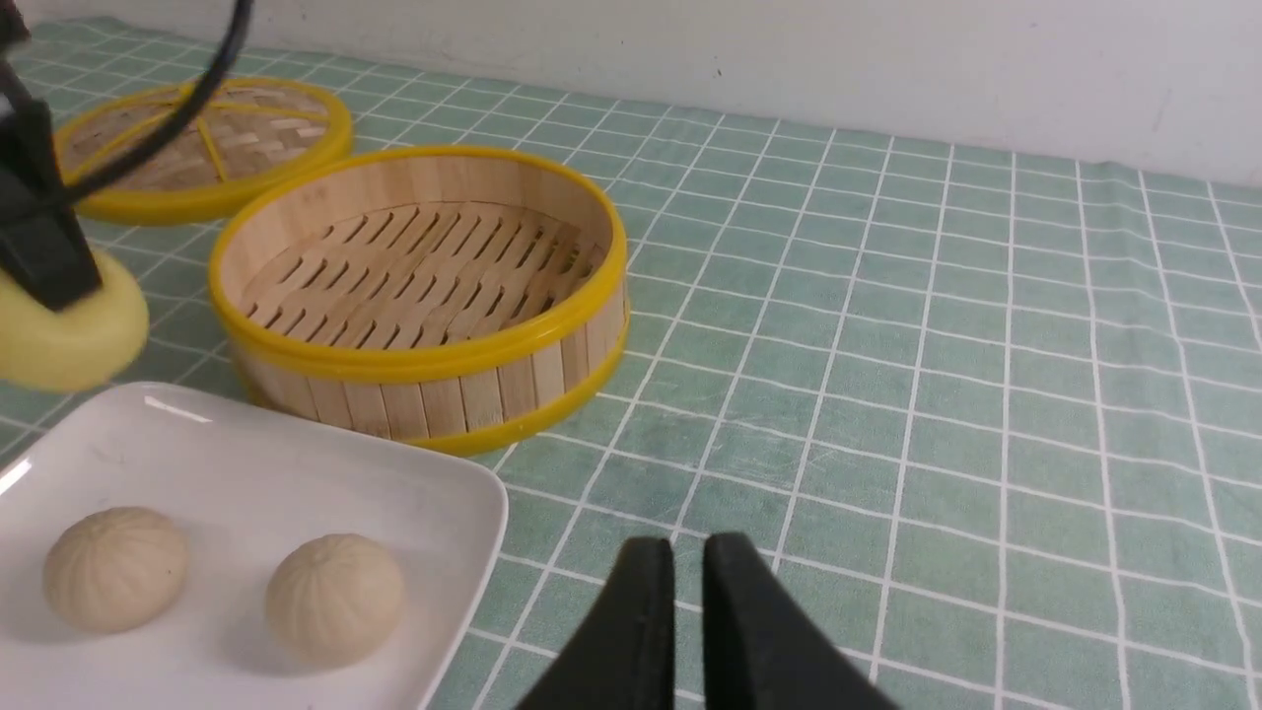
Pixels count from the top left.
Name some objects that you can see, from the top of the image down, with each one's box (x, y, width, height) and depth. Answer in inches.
- round bamboo steamer basket: [209, 146, 421, 310]; 20.6 in
- white tray: [0, 384, 508, 326]; 17.1 in
- beige round bun: [42, 507, 147, 127]; 14.0 in
- beige round bun: [265, 533, 140, 136]; 13.6 in

